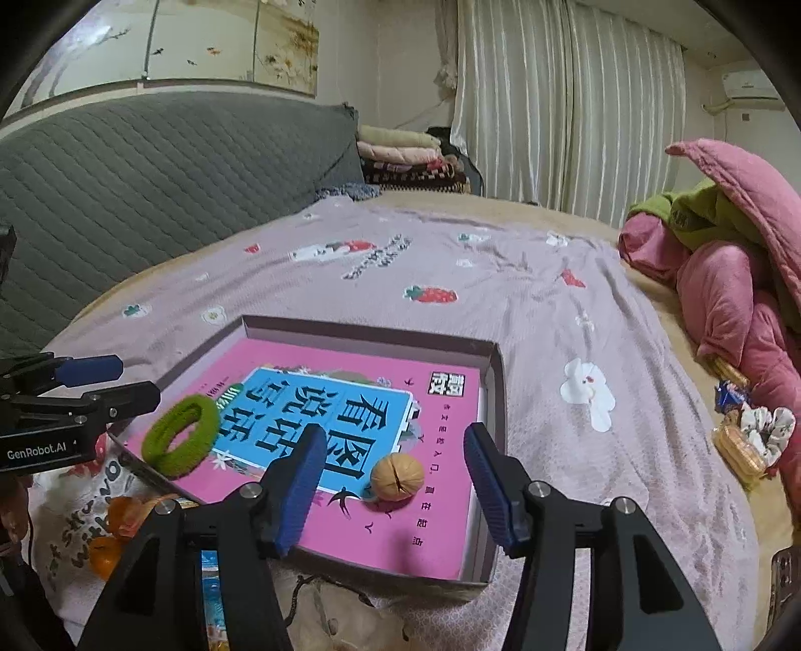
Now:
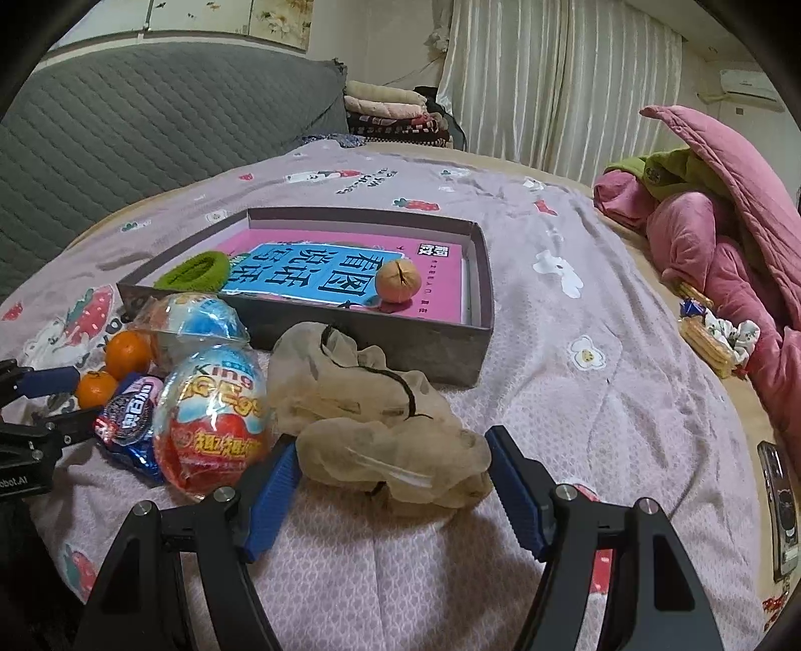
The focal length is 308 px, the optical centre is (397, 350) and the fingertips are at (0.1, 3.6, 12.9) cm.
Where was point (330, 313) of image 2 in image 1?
[319, 562]
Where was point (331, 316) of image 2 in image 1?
[320, 567]
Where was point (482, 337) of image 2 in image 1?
[480, 588]
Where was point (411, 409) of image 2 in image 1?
out of view
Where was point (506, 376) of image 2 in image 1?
[504, 600]
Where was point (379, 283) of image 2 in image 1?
[374, 485]
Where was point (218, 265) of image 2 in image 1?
[205, 422]
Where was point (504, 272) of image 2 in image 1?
[527, 412]
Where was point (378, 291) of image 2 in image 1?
[375, 488]
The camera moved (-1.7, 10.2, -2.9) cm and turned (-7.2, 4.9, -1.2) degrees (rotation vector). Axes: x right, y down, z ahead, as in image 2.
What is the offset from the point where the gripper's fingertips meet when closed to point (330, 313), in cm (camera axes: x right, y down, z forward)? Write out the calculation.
In image 1: (319, 562)
Lens distortion: too large to triangulate
Estimated depth ≈ 15.7 cm
Right of the camera = (x - centre x) * depth / focal length = (330 - 397) * 15.7 / 308 = -3.4 cm
Down from the camera = (y - centre y) * depth / focal length = (313 - 350) * 15.7 / 308 = -1.9 cm
Offset = (right, down, depth) - fingertips = (-3.4, -1.9, 15.7) - (0.1, 3.6, 12.9) = (-3.5, -5.5, 2.8) cm
Between the fingers? no
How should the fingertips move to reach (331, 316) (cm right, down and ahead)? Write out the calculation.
In image 1: (320, 567)
Lens distortion: too large to triangulate
Estimated depth ≈ 15.8 cm
Right of the camera = (x - centre x) * depth / focal length = (331 - 397) * 15.8 / 308 = -3.4 cm
Down from the camera = (y - centre y) * depth / focal length = (316 - 350) * 15.8 / 308 = -1.7 cm
Offset = (right, down, depth) - fingertips = (-3.4, -1.7, 15.8) - (0.1, 3.6, 12.9) = (-3.5, -5.3, 2.9) cm
Between the fingers? no
